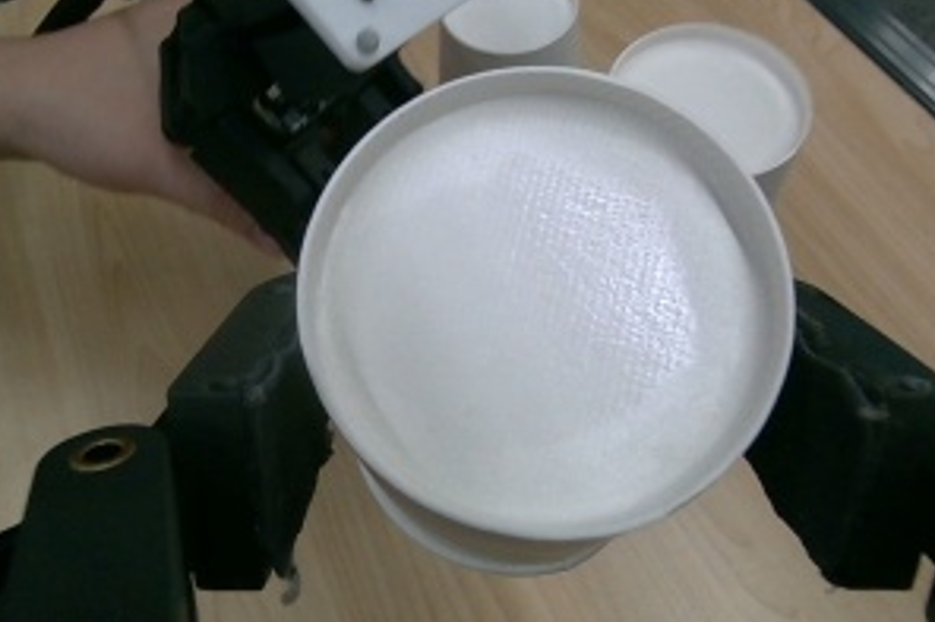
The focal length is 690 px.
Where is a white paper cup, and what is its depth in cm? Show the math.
Position in the image: (544, 292)
Endpoints: (426, 93), (665, 517)
Apparent size = sqrt((665 - 426)^2 + (517 - 93)^2) = 487 px
Actual size: about 5.7 cm
Distance = focal length * actual size / apparent size = 690 * 5.7 / 487 = 8.1 cm
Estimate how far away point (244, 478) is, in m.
0.07
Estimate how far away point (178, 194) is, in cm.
24.2
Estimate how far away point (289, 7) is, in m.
0.20
